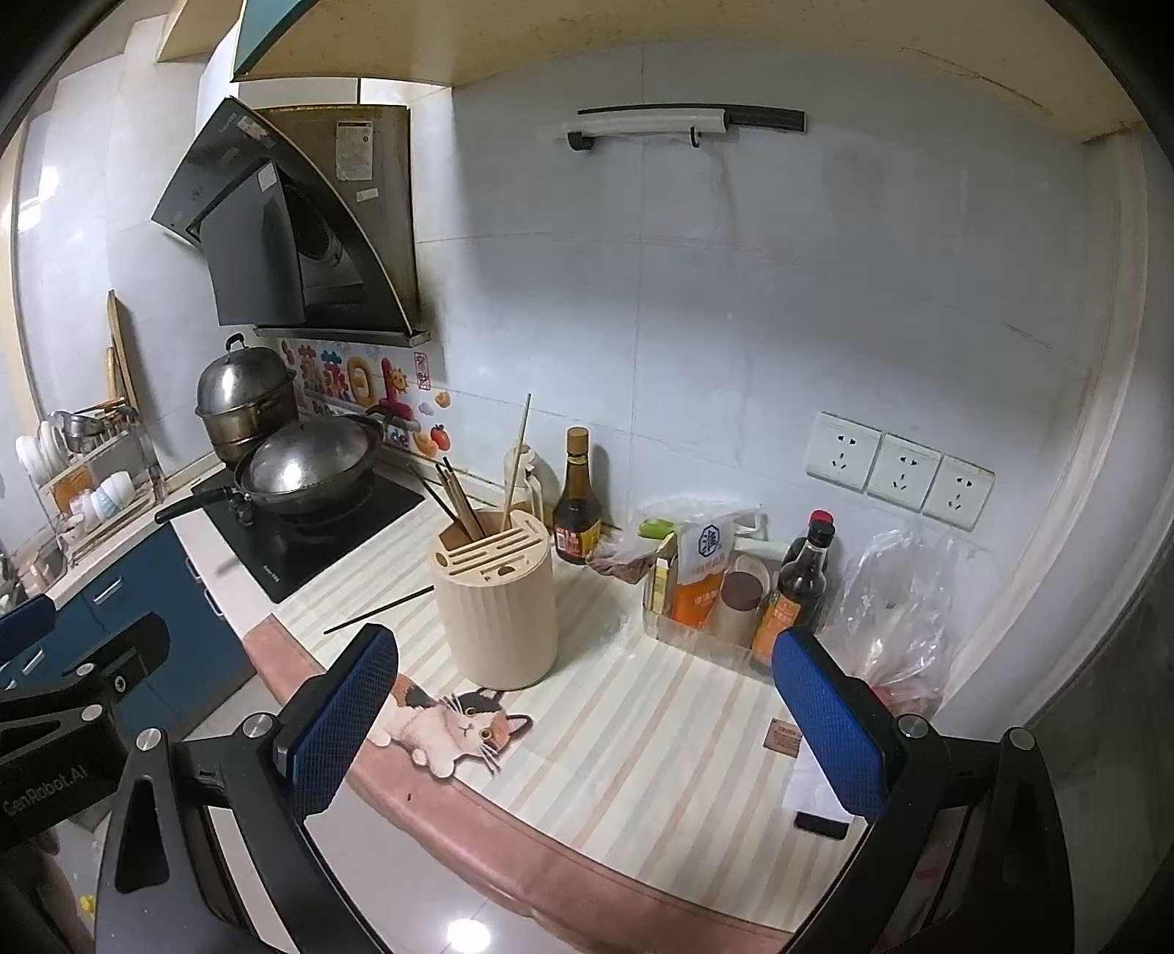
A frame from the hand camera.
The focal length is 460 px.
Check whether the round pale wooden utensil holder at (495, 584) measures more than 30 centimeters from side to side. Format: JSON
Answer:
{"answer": false}
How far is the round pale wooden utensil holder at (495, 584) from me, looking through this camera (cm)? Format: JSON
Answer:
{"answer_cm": 47}
